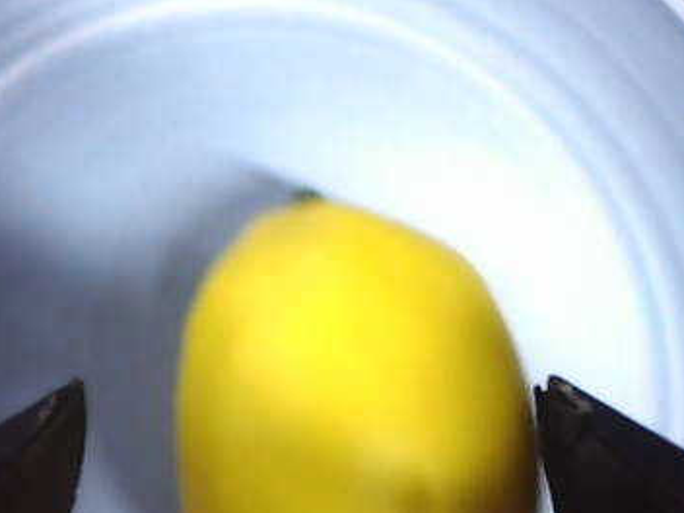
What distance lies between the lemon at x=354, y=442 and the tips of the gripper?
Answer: Around 0.9 cm to the lemon at x=354, y=442.
